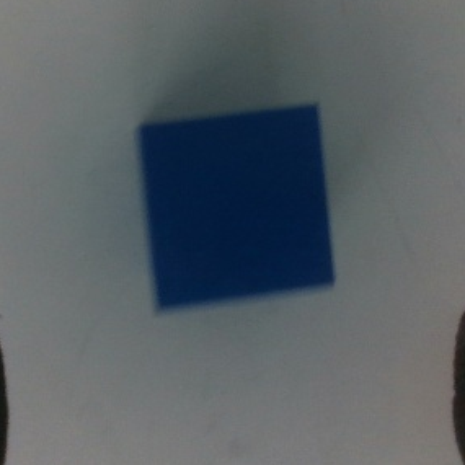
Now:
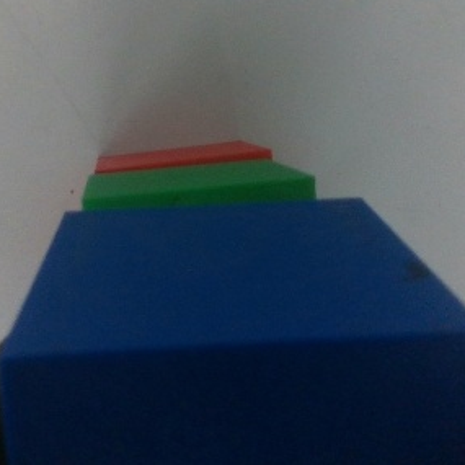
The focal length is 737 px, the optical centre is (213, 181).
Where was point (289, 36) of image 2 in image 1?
out of view
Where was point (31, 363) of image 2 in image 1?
on the gripper
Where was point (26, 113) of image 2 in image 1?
[450, 255]
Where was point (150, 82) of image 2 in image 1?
out of view
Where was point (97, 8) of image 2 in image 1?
out of view
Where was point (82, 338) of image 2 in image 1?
on the gripper
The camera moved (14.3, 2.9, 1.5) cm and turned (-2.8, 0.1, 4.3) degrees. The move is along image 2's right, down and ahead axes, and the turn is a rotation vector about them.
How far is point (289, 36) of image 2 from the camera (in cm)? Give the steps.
Match in image 1: out of view, so can't triangulate
Depth ~ 24.7 cm
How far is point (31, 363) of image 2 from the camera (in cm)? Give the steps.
Match in image 1: it moves with the camera, so can't triangulate
Depth ~ 9.2 cm
